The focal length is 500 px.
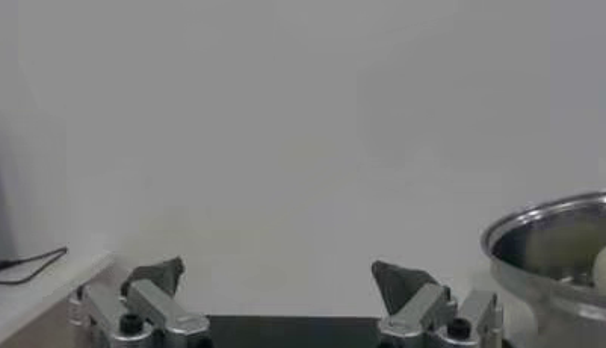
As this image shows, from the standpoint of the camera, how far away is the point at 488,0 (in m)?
0.644

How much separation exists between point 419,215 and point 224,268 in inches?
11.05

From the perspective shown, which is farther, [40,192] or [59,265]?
[40,192]

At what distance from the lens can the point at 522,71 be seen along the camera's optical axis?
0.650m

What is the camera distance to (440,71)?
65.9 cm

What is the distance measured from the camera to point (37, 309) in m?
0.518

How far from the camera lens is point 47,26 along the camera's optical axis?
69.9 centimetres

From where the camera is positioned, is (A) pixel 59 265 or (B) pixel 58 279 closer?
(B) pixel 58 279

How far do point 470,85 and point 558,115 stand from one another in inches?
4.47

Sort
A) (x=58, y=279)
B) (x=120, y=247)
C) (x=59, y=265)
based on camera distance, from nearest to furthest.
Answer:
1. (x=58, y=279)
2. (x=59, y=265)
3. (x=120, y=247)

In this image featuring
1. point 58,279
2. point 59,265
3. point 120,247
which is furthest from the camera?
point 120,247

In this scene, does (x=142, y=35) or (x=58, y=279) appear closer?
(x=58, y=279)

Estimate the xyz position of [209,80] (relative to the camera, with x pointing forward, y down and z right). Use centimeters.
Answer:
(68.8, -13.1, -13.3)

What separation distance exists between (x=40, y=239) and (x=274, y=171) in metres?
0.377

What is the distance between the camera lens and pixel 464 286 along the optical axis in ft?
2.251

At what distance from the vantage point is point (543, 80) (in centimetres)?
64.9

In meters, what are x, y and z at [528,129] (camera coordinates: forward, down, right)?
(0.657, -0.058, 0.287)

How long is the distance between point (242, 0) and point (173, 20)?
0.104m

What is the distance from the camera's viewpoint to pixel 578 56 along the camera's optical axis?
641 millimetres

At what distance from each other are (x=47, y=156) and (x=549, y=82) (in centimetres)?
70.5

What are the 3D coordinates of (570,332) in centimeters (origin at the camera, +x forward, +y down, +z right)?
(30.0, 9.0, 15.2)

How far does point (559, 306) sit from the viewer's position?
30.4 centimetres

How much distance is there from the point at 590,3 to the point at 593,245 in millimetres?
331
